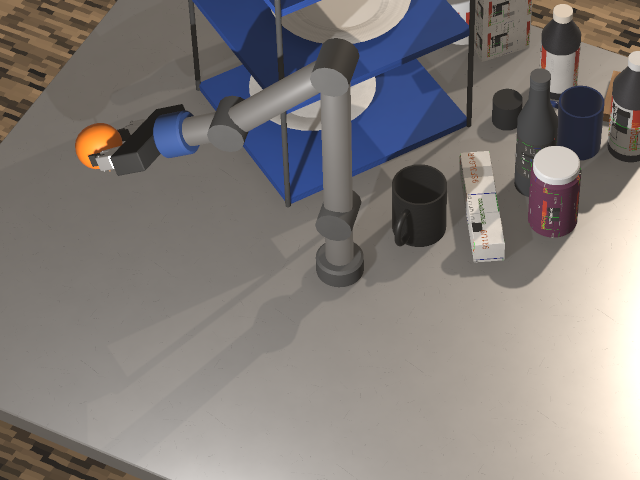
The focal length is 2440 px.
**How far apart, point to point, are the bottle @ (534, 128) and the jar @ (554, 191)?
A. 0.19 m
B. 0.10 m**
B

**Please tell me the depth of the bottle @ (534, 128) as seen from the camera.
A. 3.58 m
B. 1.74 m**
A

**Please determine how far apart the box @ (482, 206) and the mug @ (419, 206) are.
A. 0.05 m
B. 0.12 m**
B

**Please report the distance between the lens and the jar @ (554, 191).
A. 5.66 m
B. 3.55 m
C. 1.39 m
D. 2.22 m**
B

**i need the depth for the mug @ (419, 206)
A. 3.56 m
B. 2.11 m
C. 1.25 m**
A

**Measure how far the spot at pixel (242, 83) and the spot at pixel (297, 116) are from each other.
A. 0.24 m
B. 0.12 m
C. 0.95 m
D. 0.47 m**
B

